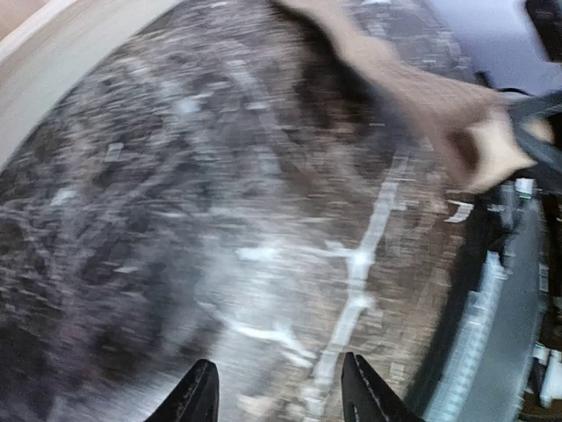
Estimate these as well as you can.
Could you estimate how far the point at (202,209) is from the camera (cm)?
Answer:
About 13.6cm.
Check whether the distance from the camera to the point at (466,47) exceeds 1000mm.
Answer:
No.
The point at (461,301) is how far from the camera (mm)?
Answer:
About 254mm.
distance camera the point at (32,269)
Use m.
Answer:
About 0.093m.
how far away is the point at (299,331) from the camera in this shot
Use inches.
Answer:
About 6.1in.
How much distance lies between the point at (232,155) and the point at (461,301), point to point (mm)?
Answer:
About 264mm.
